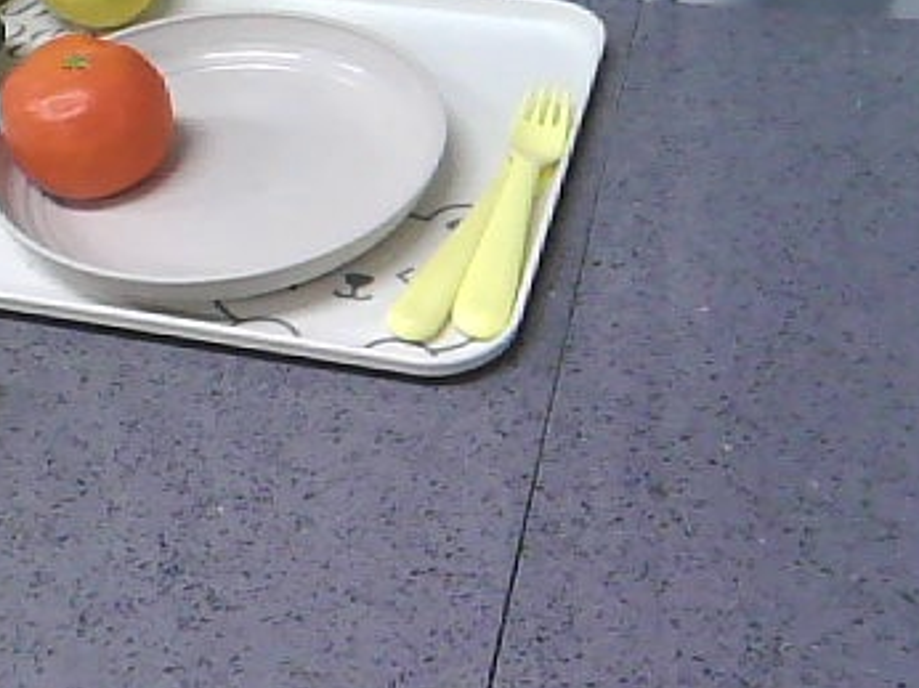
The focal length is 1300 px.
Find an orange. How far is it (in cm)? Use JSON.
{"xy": [86, 104], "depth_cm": 53.4}
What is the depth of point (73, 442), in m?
0.48
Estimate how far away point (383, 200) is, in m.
0.56
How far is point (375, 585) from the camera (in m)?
0.43
